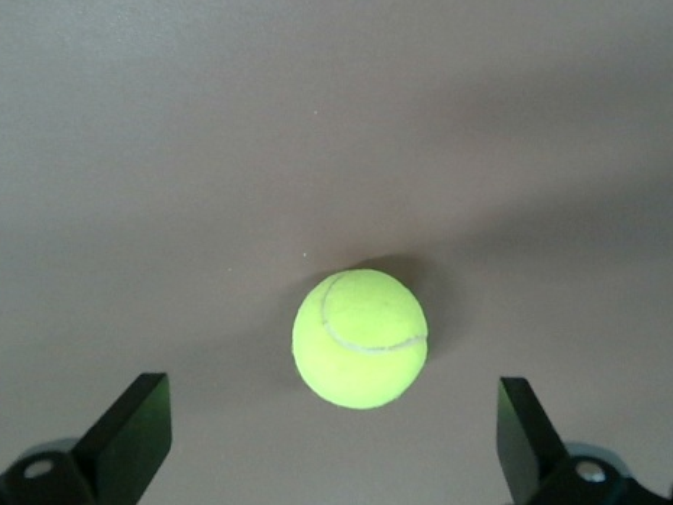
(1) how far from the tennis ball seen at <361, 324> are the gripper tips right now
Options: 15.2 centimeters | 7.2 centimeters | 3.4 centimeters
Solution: 7.2 centimeters
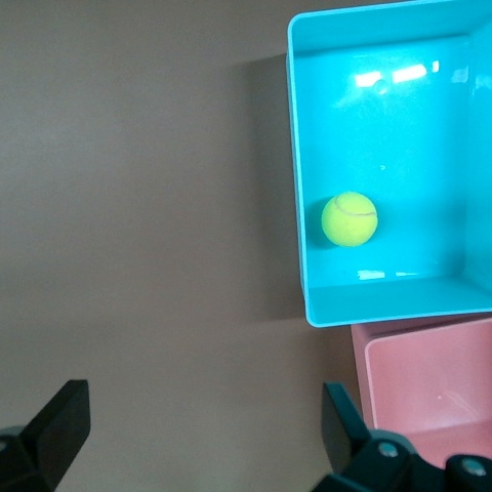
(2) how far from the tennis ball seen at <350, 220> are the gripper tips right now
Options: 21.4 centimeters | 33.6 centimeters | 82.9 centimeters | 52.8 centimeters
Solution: 33.6 centimeters
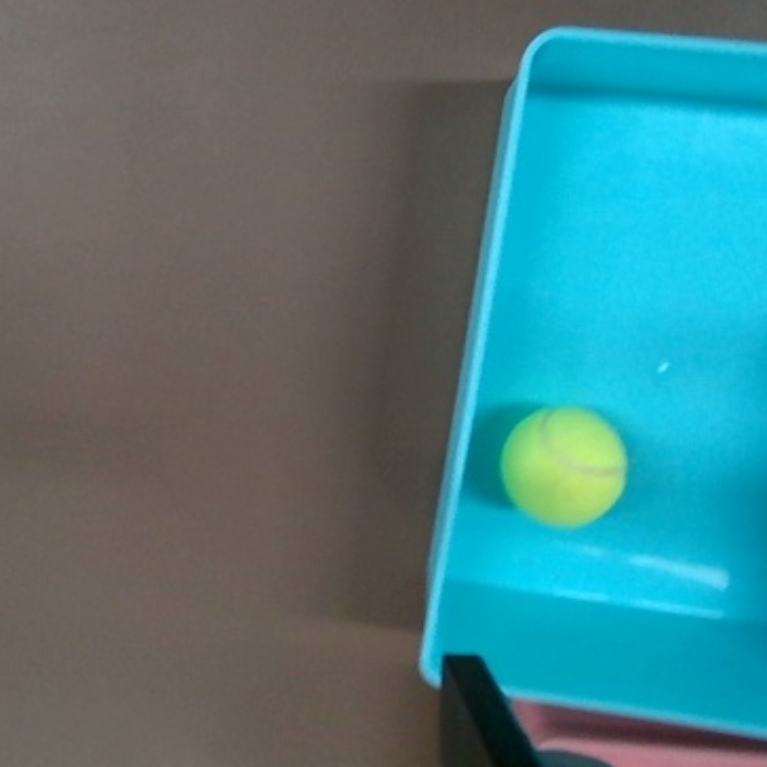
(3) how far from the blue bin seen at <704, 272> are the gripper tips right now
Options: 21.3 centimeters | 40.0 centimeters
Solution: 40.0 centimeters
